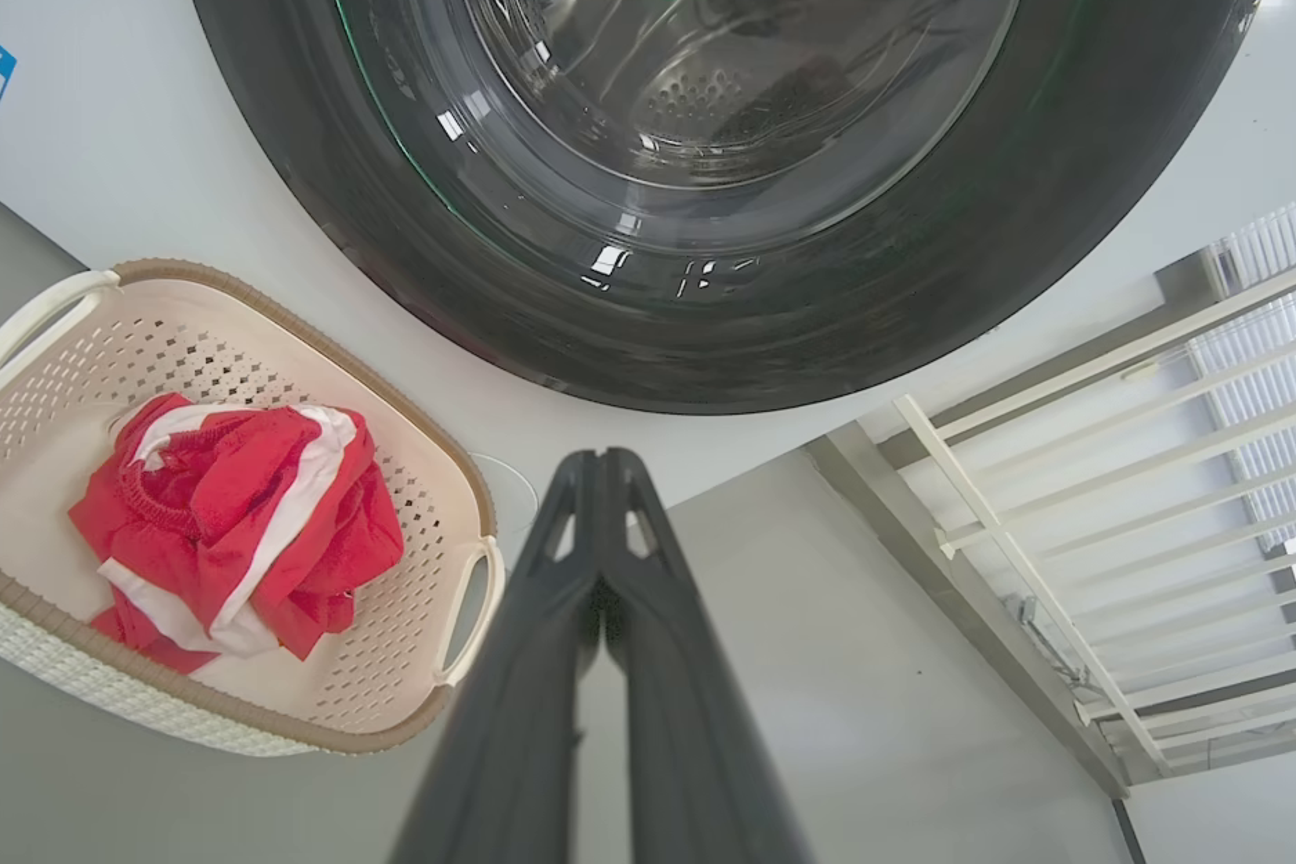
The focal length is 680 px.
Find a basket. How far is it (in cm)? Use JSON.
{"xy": [163, 326], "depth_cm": 42.7}
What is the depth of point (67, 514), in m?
0.41
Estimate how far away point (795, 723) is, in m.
1.00
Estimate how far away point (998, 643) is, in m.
1.85
